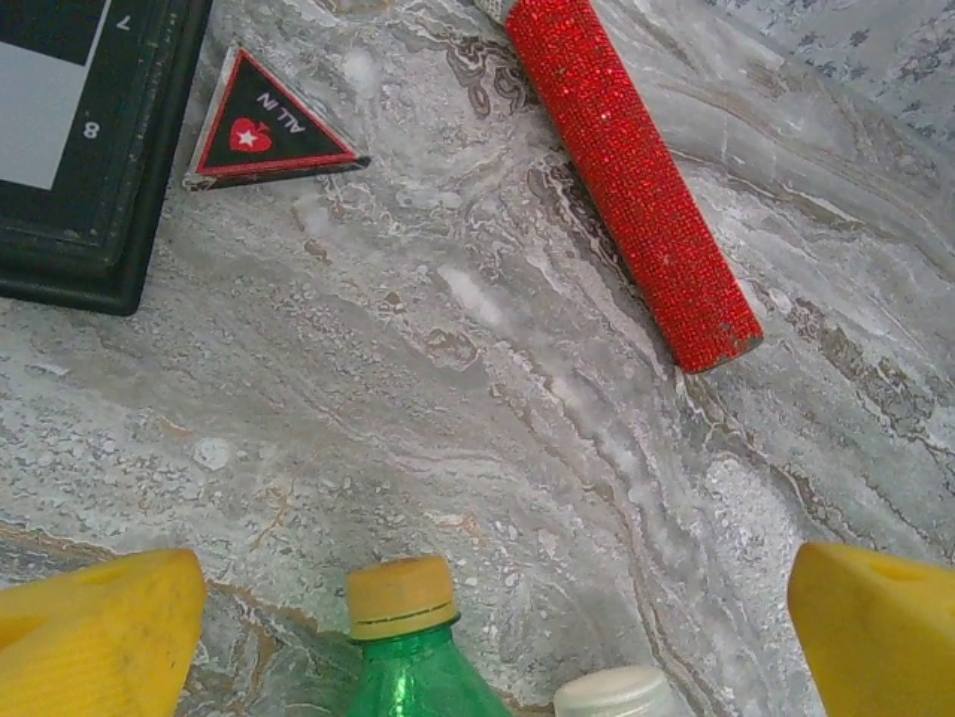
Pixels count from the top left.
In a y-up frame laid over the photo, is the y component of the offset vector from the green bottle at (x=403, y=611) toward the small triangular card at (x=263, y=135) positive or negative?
Positive
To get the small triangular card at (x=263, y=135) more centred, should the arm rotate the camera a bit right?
No
